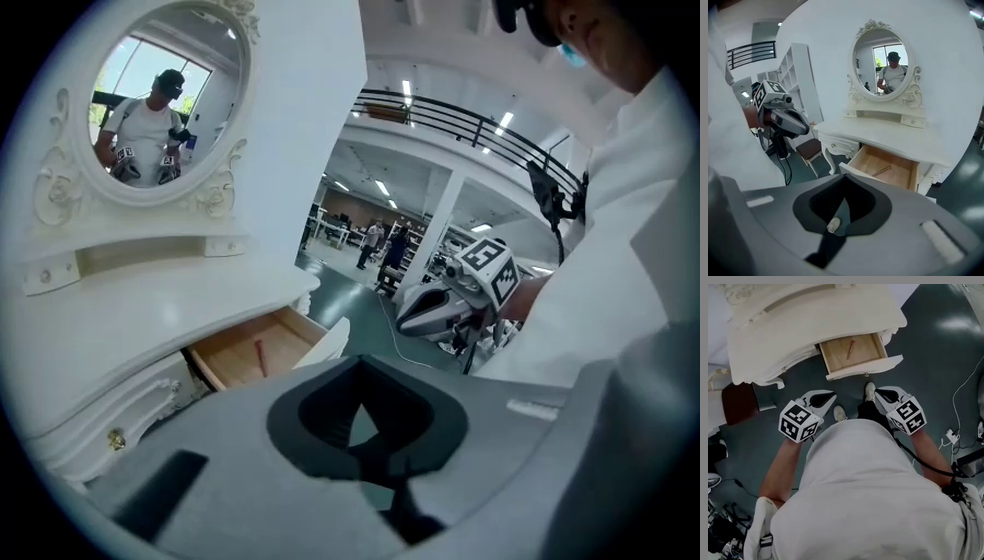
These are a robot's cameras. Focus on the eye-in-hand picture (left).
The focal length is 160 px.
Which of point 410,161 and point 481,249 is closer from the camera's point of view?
point 481,249

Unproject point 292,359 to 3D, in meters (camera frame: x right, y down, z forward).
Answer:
(-0.184, 0.236, 0.439)

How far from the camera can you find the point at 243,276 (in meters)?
0.468

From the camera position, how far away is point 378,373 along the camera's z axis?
8.4 cm

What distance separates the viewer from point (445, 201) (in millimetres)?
2351

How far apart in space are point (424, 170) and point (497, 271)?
148.16 inches

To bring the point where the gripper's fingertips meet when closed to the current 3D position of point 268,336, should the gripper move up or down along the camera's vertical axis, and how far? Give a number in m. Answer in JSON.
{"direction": "down", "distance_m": 0.128}

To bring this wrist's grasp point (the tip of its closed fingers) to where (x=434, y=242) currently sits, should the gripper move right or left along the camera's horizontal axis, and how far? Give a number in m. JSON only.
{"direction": "right", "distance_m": 1.329}

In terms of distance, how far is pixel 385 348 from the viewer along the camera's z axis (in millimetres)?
1785

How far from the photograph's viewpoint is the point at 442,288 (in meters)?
0.241

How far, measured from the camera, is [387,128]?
222.4 centimetres

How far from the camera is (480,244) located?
22.8 cm

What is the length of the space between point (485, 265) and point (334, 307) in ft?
6.738

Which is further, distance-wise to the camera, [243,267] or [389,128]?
[389,128]

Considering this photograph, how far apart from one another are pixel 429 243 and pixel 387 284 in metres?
1.300

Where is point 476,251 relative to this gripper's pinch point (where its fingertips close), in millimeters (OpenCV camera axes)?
(184, -100, 116)

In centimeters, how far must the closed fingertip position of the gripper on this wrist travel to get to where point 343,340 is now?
38.2

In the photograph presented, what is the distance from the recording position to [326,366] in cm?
9.0

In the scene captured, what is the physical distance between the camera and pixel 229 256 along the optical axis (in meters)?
0.527

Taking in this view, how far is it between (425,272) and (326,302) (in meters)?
1.815

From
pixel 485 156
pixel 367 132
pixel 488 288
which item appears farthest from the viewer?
pixel 367 132

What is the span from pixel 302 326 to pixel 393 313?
7.666 ft

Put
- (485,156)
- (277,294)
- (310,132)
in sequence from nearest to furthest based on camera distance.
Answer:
(277,294) → (310,132) → (485,156)

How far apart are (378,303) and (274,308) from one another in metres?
2.460

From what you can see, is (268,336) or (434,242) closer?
(268,336)

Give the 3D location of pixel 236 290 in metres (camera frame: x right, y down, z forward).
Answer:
(-0.325, 0.031, 0.392)

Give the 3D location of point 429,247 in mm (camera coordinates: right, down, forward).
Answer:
(1258, -550, 2643)
